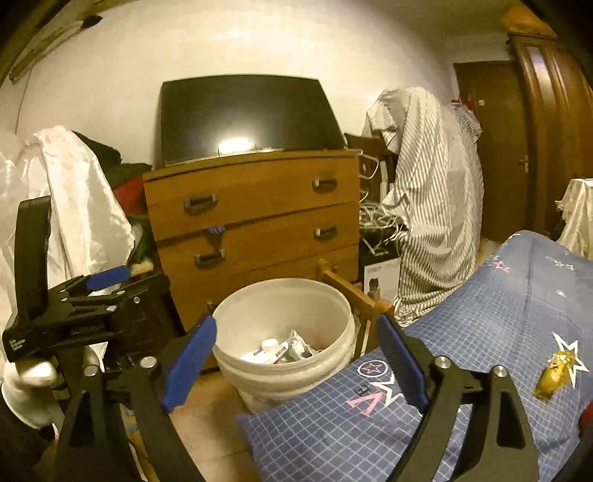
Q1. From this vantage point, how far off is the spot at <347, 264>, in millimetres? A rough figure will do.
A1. about 963 millimetres

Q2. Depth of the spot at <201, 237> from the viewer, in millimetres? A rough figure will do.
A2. about 671 millimetres

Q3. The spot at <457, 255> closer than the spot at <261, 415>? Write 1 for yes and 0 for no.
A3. 0

